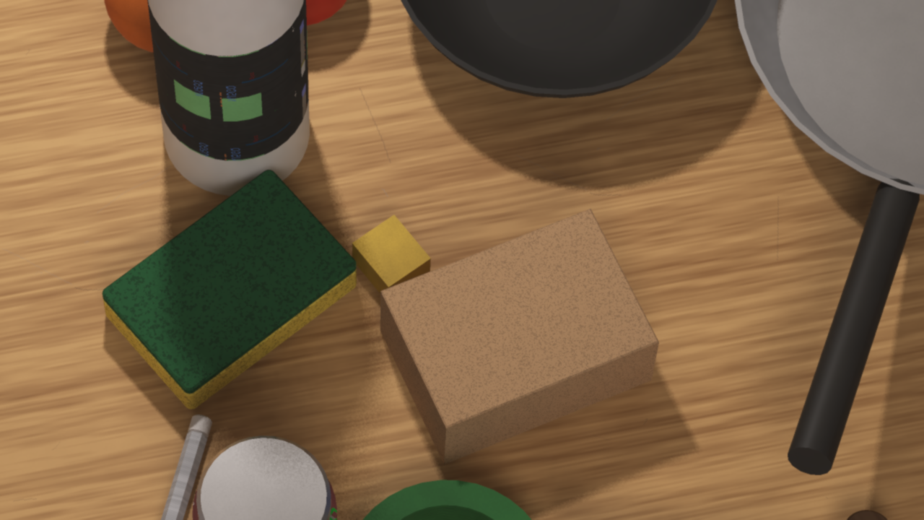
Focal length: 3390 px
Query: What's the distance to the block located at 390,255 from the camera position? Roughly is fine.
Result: 171 centimeters.
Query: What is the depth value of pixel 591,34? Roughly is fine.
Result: 178 centimeters.
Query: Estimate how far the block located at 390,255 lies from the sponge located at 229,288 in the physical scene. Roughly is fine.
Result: 8 centimeters.
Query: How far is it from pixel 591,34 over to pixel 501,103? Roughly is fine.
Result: 6 centimeters.
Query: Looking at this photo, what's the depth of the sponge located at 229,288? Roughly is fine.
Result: 169 centimeters.
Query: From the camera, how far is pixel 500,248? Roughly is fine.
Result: 168 centimeters.
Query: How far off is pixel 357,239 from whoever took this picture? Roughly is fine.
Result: 171 centimeters.
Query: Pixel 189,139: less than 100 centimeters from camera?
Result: Nope.
